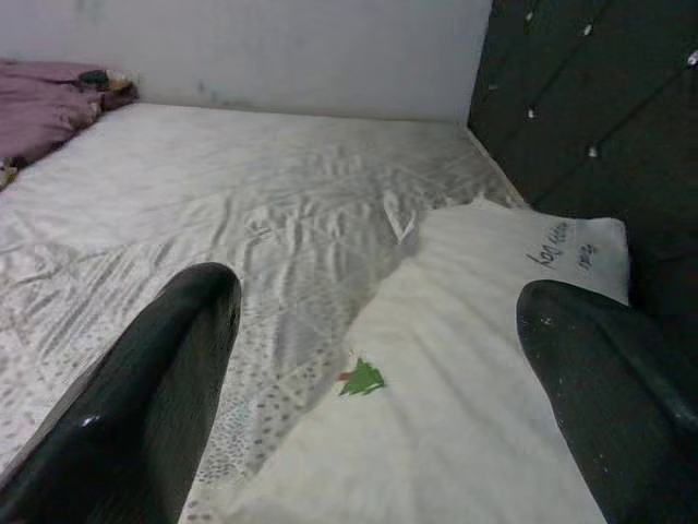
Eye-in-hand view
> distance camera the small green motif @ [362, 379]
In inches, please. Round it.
16 in
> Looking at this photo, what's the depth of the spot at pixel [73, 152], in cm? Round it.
107 cm
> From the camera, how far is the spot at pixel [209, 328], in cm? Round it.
8 cm
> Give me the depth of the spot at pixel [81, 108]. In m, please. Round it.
1.21 m
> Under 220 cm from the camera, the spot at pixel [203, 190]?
Yep
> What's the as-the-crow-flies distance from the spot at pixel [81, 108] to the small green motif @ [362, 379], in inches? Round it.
48 in
